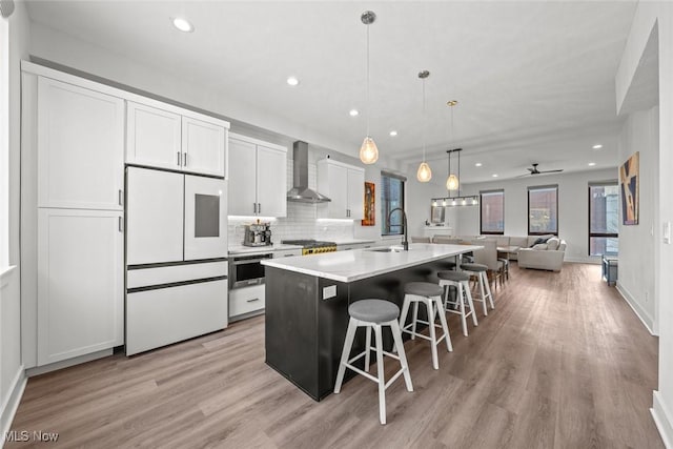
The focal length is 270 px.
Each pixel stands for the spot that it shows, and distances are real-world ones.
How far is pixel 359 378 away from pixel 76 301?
241cm

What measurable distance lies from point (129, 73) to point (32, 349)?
265 centimetres

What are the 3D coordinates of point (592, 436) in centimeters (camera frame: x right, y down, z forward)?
(145, 120, 152)

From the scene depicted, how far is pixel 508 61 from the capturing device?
2.76m

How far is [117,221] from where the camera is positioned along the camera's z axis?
7.91 ft

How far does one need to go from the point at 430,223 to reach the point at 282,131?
257 inches

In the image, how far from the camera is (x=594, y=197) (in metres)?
8.29

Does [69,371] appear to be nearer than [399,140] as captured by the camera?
Yes

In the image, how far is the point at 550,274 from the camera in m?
6.49

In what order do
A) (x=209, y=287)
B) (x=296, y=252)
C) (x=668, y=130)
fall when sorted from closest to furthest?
(x=668, y=130)
(x=209, y=287)
(x=296, y=252)

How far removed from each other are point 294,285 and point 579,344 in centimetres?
293

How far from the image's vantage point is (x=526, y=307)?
12.9 feet

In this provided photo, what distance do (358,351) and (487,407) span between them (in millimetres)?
952

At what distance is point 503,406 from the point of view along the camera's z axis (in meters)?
1.77

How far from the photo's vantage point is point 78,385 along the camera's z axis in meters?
2.02

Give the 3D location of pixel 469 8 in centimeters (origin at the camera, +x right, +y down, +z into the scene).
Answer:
(103, -167, 208)

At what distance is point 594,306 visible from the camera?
155 inches

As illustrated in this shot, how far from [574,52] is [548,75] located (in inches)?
16.5

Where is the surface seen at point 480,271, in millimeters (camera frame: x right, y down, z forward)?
(1940, 640, 3633)

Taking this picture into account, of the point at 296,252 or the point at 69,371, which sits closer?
the point at 69,371

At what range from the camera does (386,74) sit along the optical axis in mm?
3021

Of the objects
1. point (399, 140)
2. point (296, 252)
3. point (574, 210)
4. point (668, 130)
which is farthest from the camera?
point (574, 210)

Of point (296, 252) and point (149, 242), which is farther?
point (296, 252)
